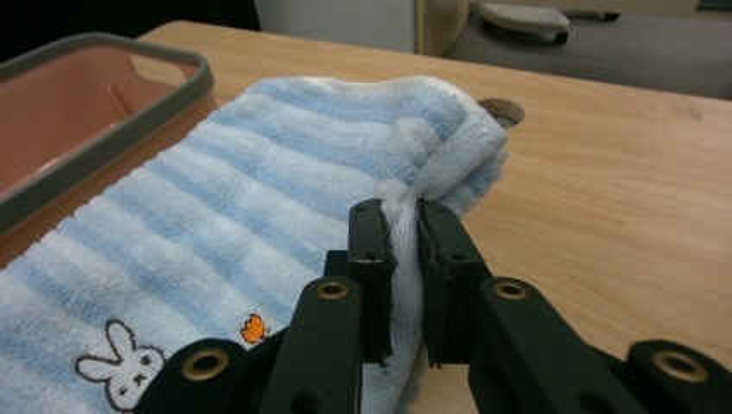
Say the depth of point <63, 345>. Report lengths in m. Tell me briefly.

Point <63, 345> sits about 0.098 meters away.

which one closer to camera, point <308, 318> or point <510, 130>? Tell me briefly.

It's point <308, 318>.

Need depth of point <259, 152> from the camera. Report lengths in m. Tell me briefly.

Somewhere near 0.164 meters.

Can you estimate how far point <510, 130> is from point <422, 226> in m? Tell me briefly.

Roughly 0.269 meters.

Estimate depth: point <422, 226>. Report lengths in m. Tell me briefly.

That's 0.095 meters.

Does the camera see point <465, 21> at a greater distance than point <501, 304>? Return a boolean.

true

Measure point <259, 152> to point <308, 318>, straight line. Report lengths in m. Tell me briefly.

It comes to 0.117 meters.

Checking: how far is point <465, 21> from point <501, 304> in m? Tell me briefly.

They're about 2.005 meters apart.

